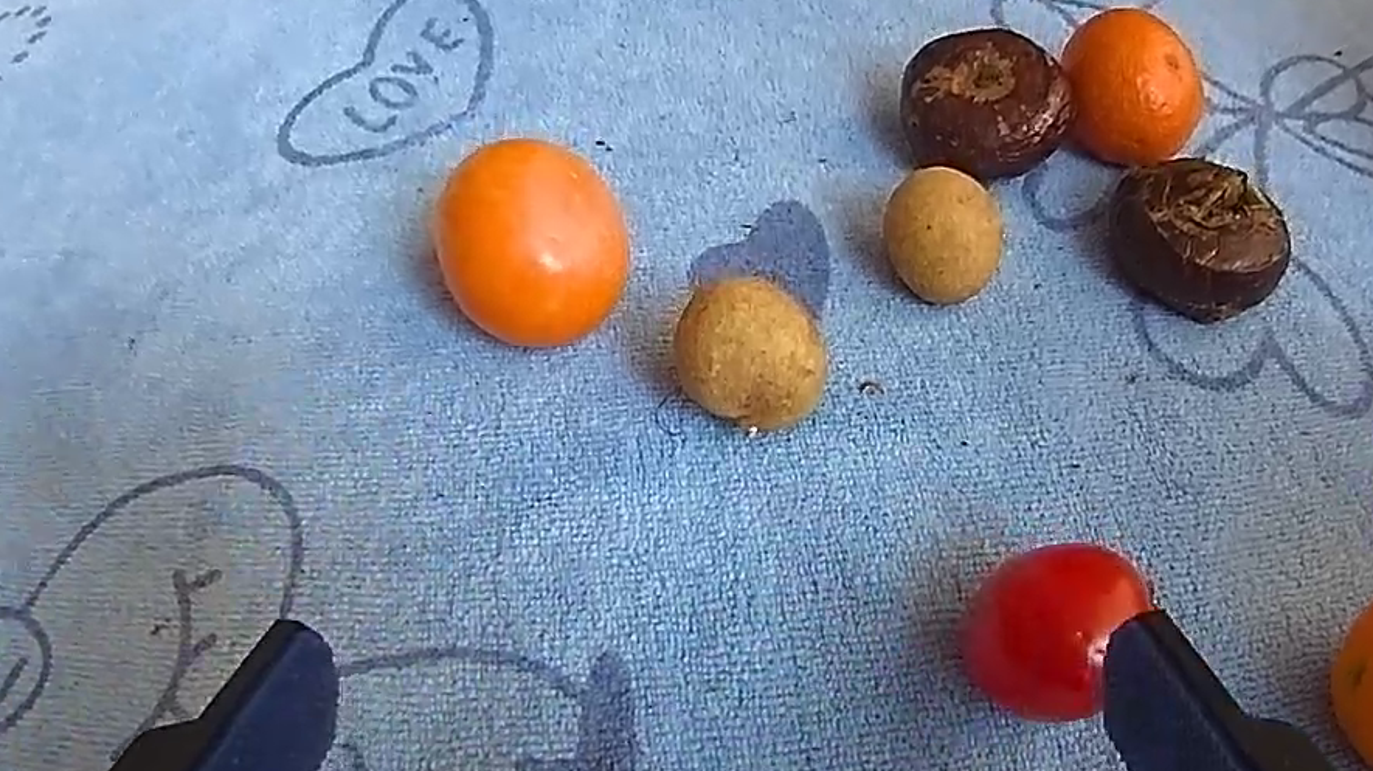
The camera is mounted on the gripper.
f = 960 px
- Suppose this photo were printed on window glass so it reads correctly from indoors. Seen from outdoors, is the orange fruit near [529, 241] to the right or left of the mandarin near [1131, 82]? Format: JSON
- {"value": "right"}
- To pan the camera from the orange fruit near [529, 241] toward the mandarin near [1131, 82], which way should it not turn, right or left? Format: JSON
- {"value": "left"}
